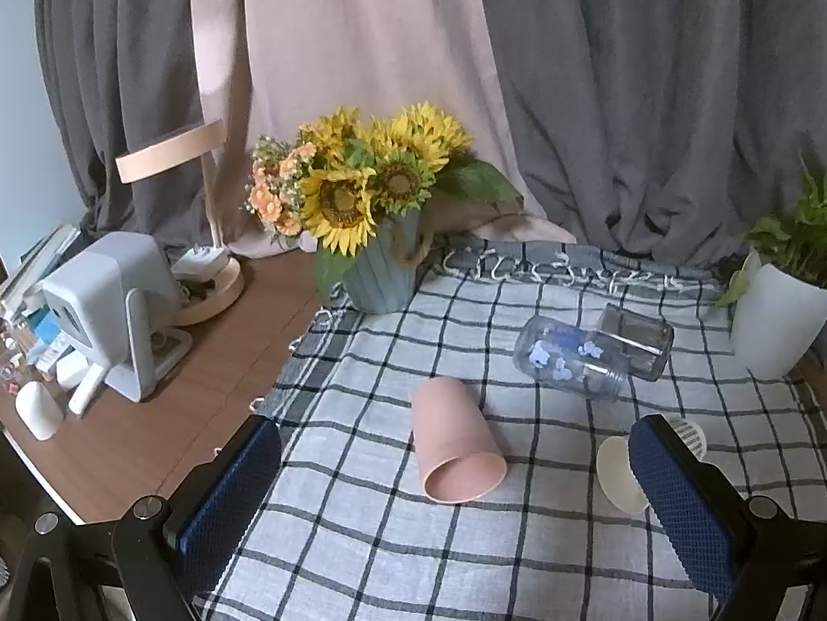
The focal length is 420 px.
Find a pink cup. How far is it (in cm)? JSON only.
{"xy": [449, 447], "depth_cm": 32.3}
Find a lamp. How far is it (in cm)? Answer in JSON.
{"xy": [196, 141], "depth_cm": 46.0}
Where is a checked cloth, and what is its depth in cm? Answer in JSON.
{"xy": [529, 603], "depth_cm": 26.6}
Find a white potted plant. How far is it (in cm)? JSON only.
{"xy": [787, 288], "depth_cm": 36.9}
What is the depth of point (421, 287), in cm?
64.1
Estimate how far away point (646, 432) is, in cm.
9.6
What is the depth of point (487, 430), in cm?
35.4
